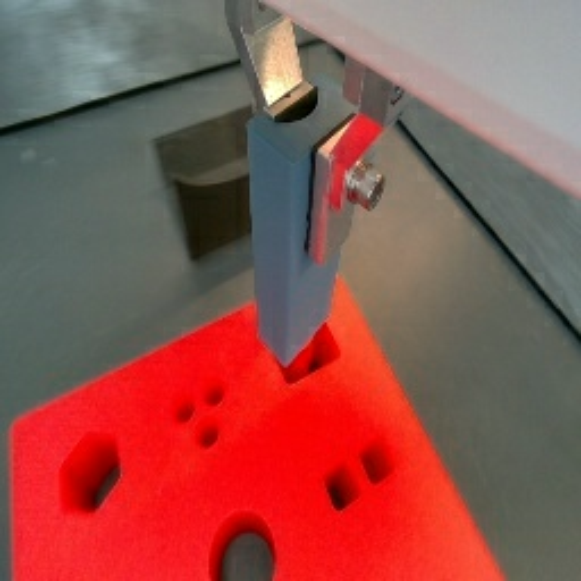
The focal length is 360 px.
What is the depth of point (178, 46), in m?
0.46
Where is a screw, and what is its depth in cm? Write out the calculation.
Position in the image: (364, 184)
Edges: (347, 175), (381, 194)
Apparent size = sqrt((381 - 347)^2 + (194 - 175)^2) = 39 px
Physical size ≈ 1.2 cm
Distance from the camera = focal length * physical size / apparent size = 360 * 1.2 / 39 = 11.1 cm
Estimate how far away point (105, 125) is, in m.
0.43
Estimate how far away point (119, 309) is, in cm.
31.1
